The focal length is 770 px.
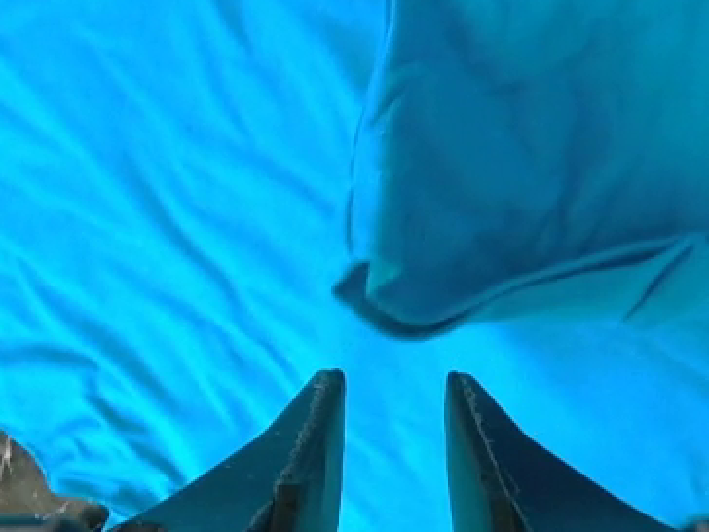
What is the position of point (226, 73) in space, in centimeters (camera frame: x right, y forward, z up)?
(-3.1, 18.9, 4.7)

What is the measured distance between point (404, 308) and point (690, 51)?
0.269 feet

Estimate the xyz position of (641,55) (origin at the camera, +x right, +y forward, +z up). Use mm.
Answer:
(55, 145, 41)

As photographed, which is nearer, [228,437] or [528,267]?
[528,267]

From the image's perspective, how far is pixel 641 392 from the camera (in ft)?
0.574

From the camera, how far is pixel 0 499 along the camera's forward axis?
0.340 m

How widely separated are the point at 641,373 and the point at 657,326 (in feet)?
0.045

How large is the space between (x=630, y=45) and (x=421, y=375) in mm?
99

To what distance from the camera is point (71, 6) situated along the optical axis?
7.94 inches

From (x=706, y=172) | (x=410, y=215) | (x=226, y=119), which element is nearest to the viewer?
(x=706, y=172)

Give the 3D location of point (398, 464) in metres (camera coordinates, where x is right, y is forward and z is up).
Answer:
(0.013, 0.223, -0.059)

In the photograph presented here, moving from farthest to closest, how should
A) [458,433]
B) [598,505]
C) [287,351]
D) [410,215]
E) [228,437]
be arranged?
[228,437] > [287,351] > [410,215] > [458,433] > [598,505]

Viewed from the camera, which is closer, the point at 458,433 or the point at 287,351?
the point at 458,433

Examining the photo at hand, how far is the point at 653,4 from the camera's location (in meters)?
0.140

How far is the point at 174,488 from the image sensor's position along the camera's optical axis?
27.5cm

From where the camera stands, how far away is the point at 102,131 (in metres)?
0.216

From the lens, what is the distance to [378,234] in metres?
0.174

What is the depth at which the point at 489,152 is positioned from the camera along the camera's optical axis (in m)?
0.165

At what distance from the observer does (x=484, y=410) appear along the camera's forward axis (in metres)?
0.118

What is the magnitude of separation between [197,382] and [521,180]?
5.15 inches

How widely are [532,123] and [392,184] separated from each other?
3.3cm

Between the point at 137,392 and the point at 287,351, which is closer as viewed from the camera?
the point at 287,351
